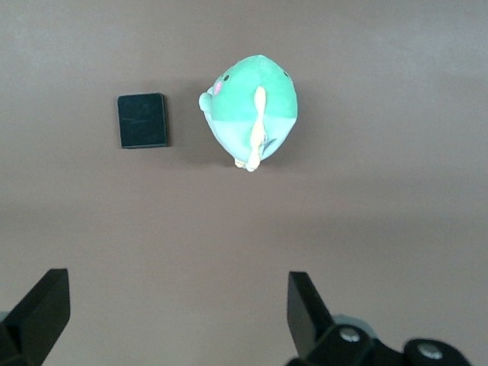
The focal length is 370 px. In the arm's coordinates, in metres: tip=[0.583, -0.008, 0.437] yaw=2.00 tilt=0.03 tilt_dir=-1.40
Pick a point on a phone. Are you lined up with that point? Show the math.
Phone: pixel (142, 120)
Where the gripper would land: (205, 152)
Offset right in the image: about -0.095 m
Offset up in the image: about 0.054 m
Image right, in the arm's axes = (cos(yaw), sin(yaw)) = (cos(2.00), sin(2.00)) = (-0.416, 0.909)
Image up, in the arm's axes = (-sin(yaw), cos(yaw)) = (-0.909, -0.416)
Move = offset right * image right + offset up * image up = -0.095 * (-0.416, 0.909) + 0.054 * (-0.909, -0.416) = (-0.010, -0.109) m
Target = tip + move = (0.583, -0.008) + (-0.010, -0.109) = (0.573, -0.117) m
Length of the move = sqrt((-0.010)^2 + (-0.109)^2) = 0.109 m
Lined up (within 0.02 m)? 0.109 >= 0.02, so no
